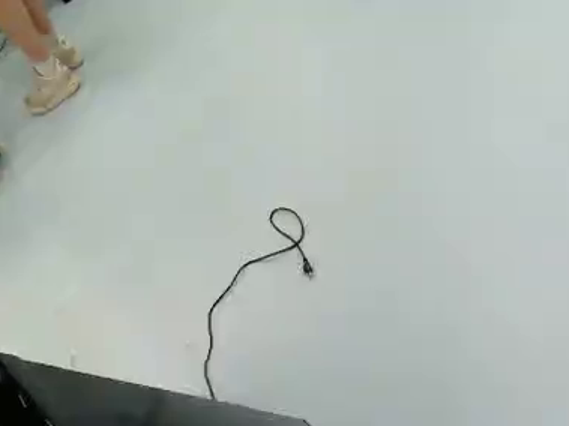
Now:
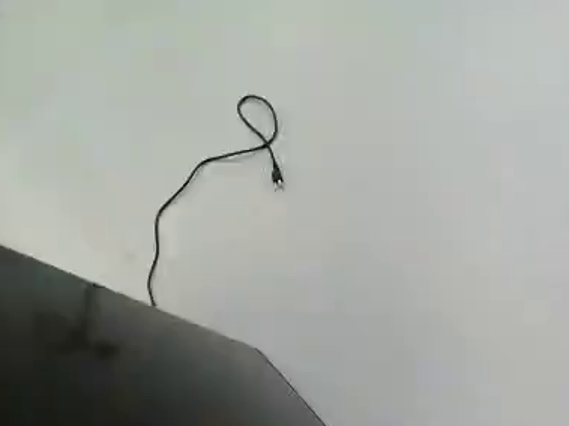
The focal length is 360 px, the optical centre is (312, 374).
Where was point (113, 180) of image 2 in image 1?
[172, 288]
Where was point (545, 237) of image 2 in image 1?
[558, 292]
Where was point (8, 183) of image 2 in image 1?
[88, 300]
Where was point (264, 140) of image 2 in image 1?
[294, 241]
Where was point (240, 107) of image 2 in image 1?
[272, 217]
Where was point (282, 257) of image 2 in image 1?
[319, 336]
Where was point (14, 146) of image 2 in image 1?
[92, 269]
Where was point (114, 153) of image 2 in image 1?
[172, 267]
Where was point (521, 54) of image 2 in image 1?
[508, 141]
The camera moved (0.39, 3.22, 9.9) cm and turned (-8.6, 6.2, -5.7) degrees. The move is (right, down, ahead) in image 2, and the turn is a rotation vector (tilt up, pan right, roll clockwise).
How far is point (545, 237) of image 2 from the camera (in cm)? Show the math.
In image 1: (558, 292)
Lens distortion: small
Corrected for the turn = (558, 292) rotated by (8.6, -6.2, 5.7) degrees = (522, 263)
Shift in y = 263 − 237 = 26 px
Pixels from centre = 263 − 374 = -111 px
Depth = (focal length × move down − pixels from centre × move ahead) ÷ shift = (360 × 3.22 − (-111) × 9.9) ÷ 26 = (1159.2 − (-1098.9)) ÷ 26 = 2258.1 ÷ 26 = 86.8 cm
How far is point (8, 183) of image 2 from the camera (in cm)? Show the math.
In image 1: (88, 300)
Lens distortion: too large to triangulate
Depth ≈ 114.2 cm
